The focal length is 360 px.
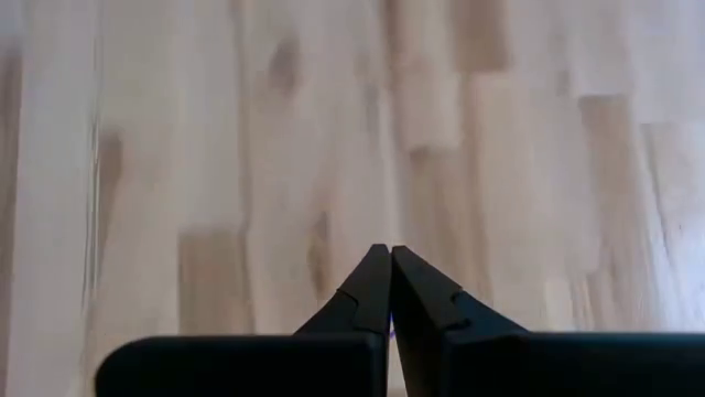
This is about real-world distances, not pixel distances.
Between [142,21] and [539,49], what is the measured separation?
26.2 centimetres

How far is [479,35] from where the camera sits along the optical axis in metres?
0.243

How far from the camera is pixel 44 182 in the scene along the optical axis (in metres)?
0.202

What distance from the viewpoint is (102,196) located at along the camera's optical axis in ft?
0.671

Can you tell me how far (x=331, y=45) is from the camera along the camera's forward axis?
23.2 centimetres

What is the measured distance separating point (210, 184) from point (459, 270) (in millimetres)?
158

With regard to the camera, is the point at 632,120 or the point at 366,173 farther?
the point at 632,120

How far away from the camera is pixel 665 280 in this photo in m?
0.230

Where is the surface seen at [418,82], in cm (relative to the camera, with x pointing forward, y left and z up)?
(23.4, -3.8, 7.6)

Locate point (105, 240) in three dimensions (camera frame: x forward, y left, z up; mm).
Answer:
(201, 144, -24)

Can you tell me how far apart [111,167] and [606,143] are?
31.5 centimetres

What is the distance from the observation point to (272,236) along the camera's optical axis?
0.691ft

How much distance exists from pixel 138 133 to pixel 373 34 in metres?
0.160

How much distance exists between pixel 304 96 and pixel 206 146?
67mm

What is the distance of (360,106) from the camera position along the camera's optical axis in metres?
0.228

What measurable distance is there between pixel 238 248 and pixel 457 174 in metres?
0.141

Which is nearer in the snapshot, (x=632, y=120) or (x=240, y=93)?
(x=240, y=93)

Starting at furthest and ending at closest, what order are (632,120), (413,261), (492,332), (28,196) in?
1. (632,120)
2. (28,196)
3. (413,261)
4. (492,332)

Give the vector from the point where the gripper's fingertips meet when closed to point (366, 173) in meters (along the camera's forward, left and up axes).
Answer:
(0.113, 0.006, 0.034)

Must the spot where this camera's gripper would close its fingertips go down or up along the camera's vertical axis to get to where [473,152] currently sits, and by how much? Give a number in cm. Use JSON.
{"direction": "up", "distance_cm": 4.8}

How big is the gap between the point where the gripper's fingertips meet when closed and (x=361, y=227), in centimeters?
10.8

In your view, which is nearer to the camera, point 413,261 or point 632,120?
point 413,261

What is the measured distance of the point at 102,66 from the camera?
0.707 ft

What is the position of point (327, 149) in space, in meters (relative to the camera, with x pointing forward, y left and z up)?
(0.222, 0.020, 0.030)

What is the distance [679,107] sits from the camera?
9.84 inches

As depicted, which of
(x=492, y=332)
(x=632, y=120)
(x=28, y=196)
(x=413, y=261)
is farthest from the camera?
(x=632, y=120)

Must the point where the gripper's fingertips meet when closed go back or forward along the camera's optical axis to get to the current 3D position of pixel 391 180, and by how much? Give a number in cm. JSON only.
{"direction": "forward", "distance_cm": 11.4}
